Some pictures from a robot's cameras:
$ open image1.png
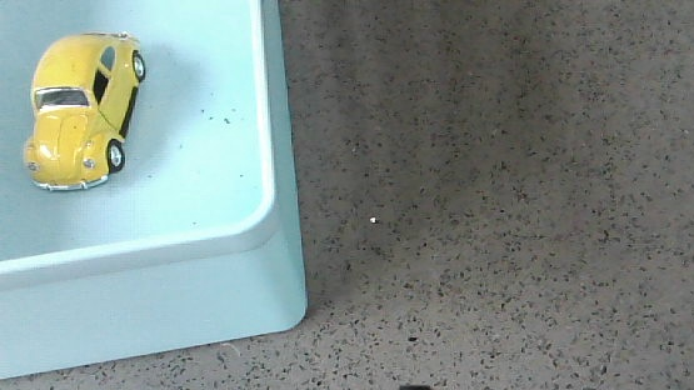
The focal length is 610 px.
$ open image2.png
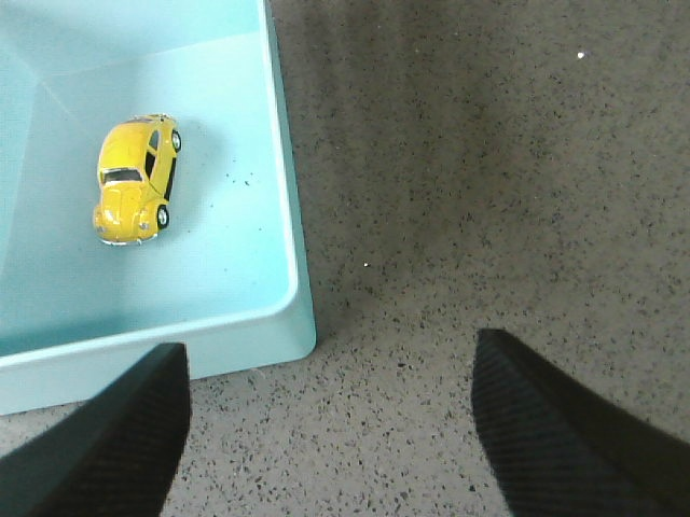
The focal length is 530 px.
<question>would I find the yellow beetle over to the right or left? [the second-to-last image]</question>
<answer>left</answer>
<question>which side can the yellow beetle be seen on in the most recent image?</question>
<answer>left</answer>
